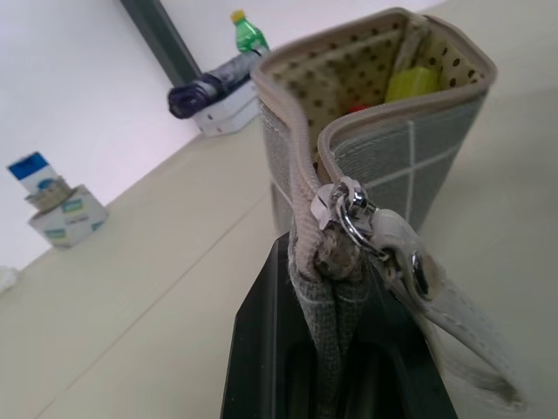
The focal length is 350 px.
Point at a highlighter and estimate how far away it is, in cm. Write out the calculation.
Position in the image: (411, 83)
Opposite edges: (388, 87), (437, 76)
Size in the image = √((437 - 388)² + (87 - 76)²) = 50 px
Physical size ≈ 2.4 cm
Distance from the camera = focal length × physical size / size in the image = 350 × 2.4 / 50 = 16.8 cm
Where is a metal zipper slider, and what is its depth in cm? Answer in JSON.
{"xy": [336, 214], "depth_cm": 6.0}
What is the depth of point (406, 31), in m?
0.171
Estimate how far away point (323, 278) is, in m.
0.059
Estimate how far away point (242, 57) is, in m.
0.622
